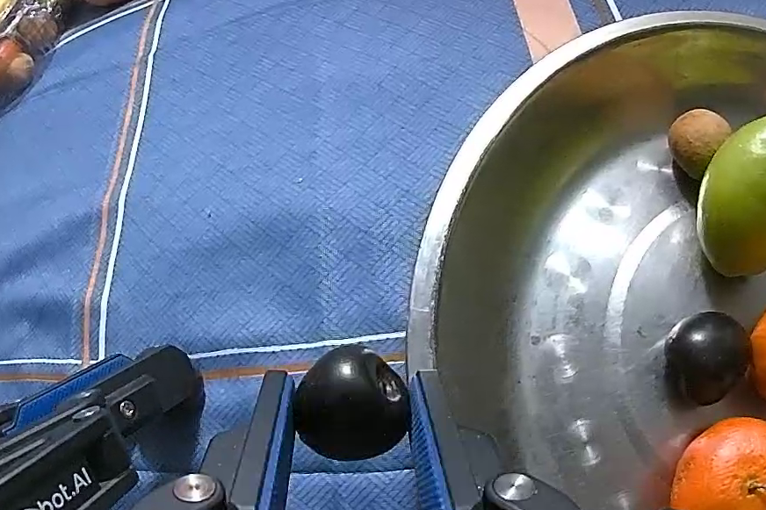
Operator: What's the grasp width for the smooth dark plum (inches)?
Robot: approx. 1.0in
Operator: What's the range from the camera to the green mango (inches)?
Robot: approx. 4.8in
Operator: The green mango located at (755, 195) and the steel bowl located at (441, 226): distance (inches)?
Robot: approx. 3.8in
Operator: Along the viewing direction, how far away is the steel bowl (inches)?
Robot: approx. 6.1in
